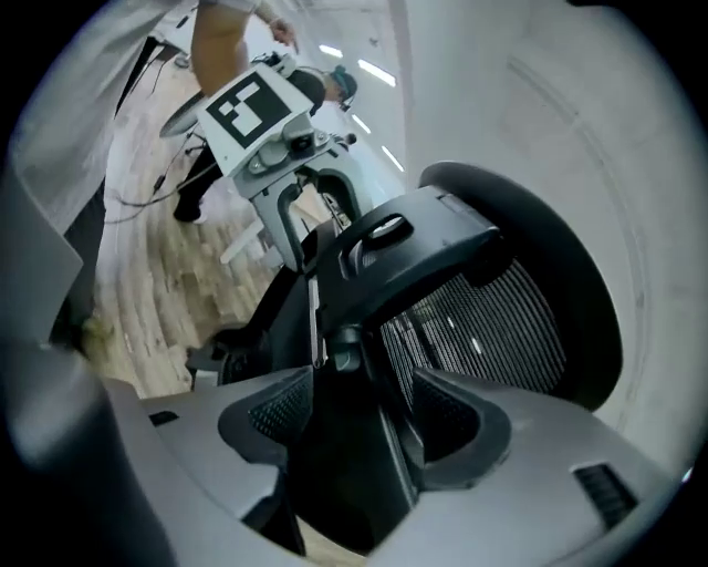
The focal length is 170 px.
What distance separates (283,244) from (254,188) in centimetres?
6.5

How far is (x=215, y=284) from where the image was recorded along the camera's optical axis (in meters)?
1.32

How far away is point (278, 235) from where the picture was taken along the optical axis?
0.16 m

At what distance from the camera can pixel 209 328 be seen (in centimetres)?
110.5

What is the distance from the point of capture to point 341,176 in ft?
0.53

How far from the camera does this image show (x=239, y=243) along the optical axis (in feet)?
4.64

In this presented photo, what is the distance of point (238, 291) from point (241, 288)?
0.07 meters

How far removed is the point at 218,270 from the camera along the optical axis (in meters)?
1.42

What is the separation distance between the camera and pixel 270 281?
2.07 metres

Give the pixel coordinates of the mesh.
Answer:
[486, 320]

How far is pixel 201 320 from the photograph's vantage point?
1.07 m

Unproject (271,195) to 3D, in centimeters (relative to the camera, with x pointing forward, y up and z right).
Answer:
(15.0, 9.1, -8.6)

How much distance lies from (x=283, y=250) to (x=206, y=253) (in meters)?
1.87

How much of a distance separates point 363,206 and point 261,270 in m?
2.21

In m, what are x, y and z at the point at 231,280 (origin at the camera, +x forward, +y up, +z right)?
(1.526, 0.034, -1.299)
